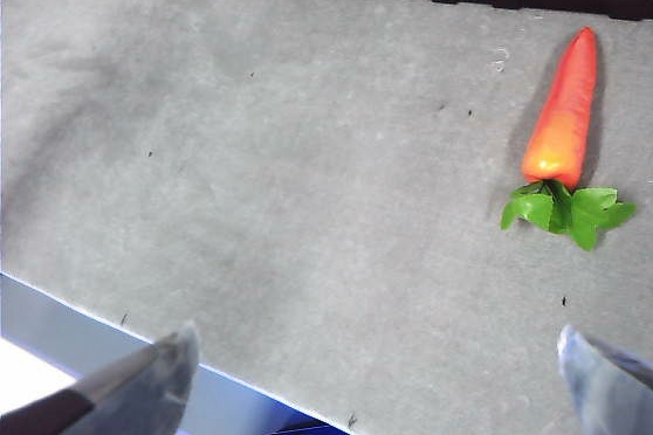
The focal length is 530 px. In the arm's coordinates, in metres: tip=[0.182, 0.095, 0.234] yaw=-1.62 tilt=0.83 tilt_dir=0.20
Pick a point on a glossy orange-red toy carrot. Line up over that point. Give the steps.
Glossy orange-red toy carrot: pixel (555, 153)
Where the gripper would land: (472, 427)
Error right in the picture ≈ 0.068 m
Error up in the picture ≈ 0.166 m
Picture right, in the arm's axes = (cos(yaw), sin(yaw)) = (cos(-1.62), sin(-1.62)) = (-0.049, -0.999)
Picture up, in the arm's axes = (-sin(yaw), cos(yaw)) = (0.999, -0.049)
Move = error right · picture right + error up · picture up = 0.068 · (-0.049, -0.999) + 0.166 · (0.999, -0.049) = (0.163, -0.076) m
Goal = tip + move = (0.182, 0.095) + (0.163, -0.076) = (0.345, 0.019) m
Distance to move = √(0.163² + (-0.076)²) = 0.180 m
Lined up before moving (within 0.02 m)? 0.180 ≥ 0.02, so no
